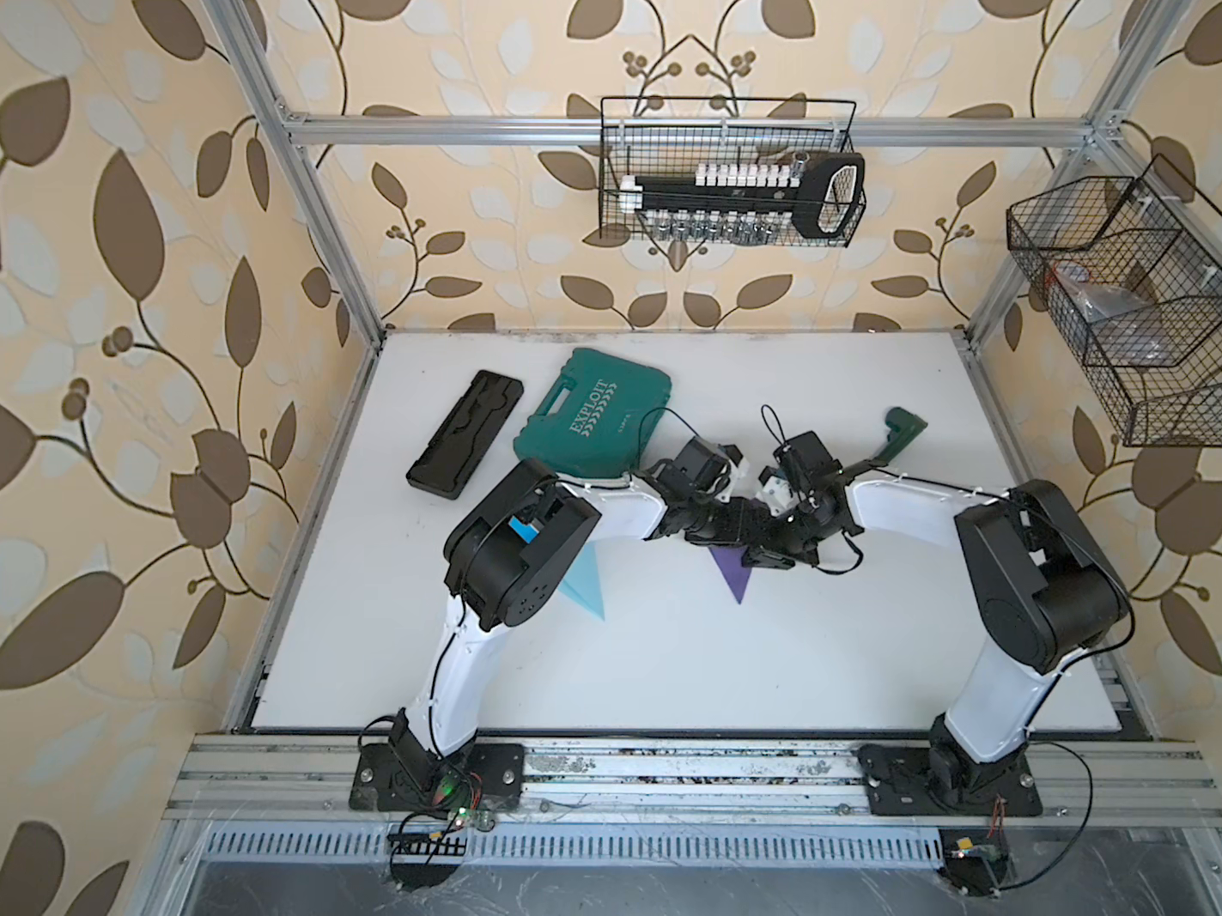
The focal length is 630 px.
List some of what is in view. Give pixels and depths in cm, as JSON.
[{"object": "black foam tool tray", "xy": [453, 455], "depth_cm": 103.5}, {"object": "aluminium base rail front", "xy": [1144, 779], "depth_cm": 75.5}, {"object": "green plastic tool case", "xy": [596, 415], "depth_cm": 104.3}]
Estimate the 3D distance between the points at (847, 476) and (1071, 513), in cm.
23.3
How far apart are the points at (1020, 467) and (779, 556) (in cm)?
52.1
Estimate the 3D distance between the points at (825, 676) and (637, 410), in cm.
47.8
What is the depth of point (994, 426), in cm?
110.6
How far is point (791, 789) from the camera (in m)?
0.743
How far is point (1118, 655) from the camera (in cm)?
88.2
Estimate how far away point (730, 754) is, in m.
0.776
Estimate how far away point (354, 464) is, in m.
1.054
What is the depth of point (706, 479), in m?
0.815
